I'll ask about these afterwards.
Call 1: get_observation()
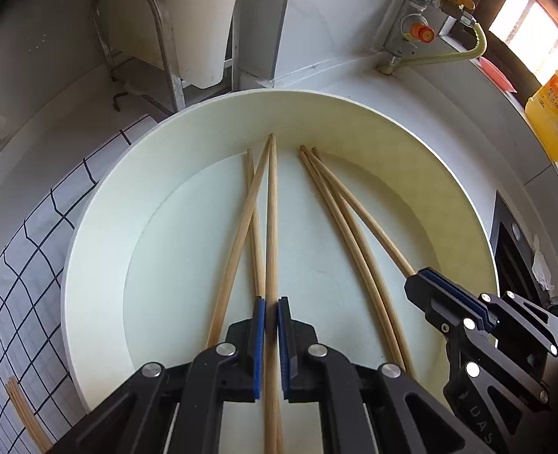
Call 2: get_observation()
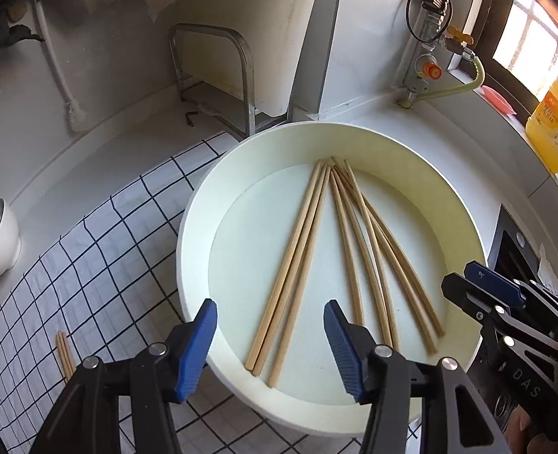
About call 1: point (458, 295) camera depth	10 cm.
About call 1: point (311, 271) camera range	16 cm.
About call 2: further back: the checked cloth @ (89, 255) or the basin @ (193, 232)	The checked cloth.
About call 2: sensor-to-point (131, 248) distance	24 cm.
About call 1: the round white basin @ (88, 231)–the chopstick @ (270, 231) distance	11 cm.
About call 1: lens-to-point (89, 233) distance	10 cm.
